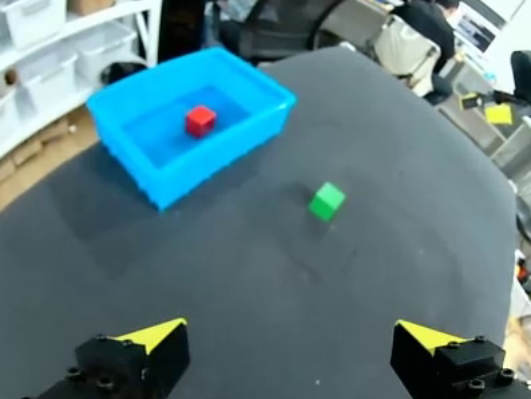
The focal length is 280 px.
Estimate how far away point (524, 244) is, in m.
1.395
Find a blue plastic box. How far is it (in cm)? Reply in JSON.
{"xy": [139, 113], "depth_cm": 33.9}
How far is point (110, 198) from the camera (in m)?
0.278
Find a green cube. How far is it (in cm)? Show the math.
Location: (329, 197)
Edge pixels: (317, 214), (337, 188)
Size in the image = √((337 − 317)² + (214 − 188)²) = 33 px
Real size ≈ 4.2 cm
Depth = focal length × real size ÷ size in the image = 280 × 4.2 ÷ 33 = 35.6 cm
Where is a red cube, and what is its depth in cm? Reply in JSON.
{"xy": [199, 119], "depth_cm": 34.0}
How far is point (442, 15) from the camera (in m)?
1.342
